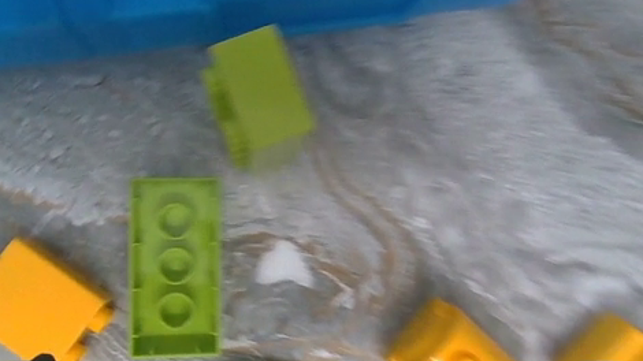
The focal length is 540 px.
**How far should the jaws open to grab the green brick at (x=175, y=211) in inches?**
1.3 inches

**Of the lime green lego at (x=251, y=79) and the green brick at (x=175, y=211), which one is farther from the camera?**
the green brick

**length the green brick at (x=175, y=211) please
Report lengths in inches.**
2.5 inches

